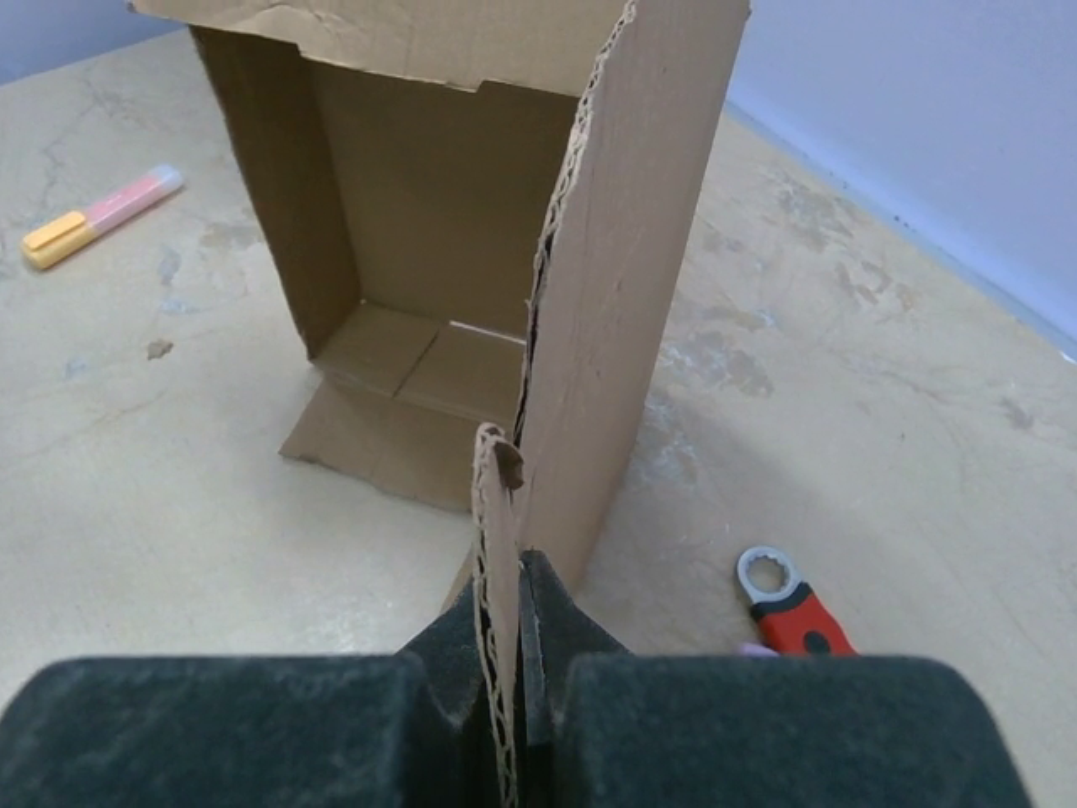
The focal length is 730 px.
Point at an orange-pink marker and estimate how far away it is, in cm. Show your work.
Position in the image: (83, 226)
Edge pixels: (28, 257), (173, 168)
Size in pixels = √((173 - 28)² + (257 - 168)²) = 170 px
Real size ≈ 11.7 cm
Depth = focal length × real size / size in pixels = 730 × 11.7 / 170 = 50.2 cm
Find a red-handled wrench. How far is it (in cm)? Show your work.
Position in the image: (796, 623)
Edge pixels: (761, 632), (814, 592)
Size in pixels = √((814 - 761)² + (632 - 592)²) = 66 px
Real size ≈ 3.4 cm
Depth = focal length × real size / size in pixels = 730 × 3.4 / 66 = 37.6 cm
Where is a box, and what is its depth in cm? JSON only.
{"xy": [468, 135], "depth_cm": 33.6}
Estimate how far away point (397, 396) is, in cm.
43.8
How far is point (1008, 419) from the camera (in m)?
0.440
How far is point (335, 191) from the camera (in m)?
0.389
